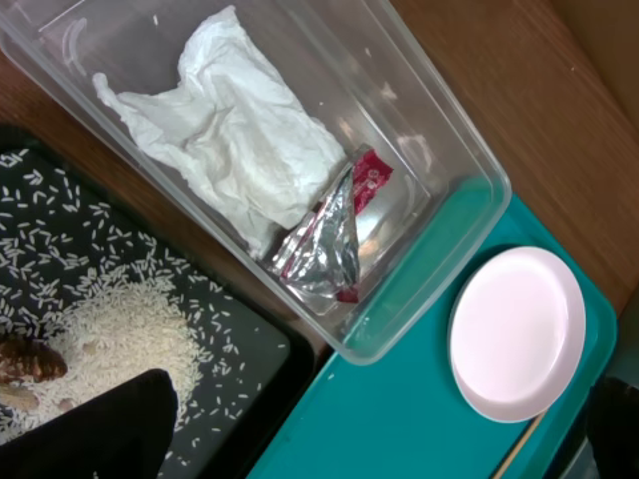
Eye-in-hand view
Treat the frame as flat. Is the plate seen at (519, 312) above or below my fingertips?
The plate seen at (519, 312) appears above the fingertips in the frame.
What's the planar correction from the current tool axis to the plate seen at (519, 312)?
You'd move 15.0 cm right and 20.7 cm down.
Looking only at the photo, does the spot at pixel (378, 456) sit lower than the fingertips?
Yes.
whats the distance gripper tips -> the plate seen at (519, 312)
The gap is 41.1 cm.
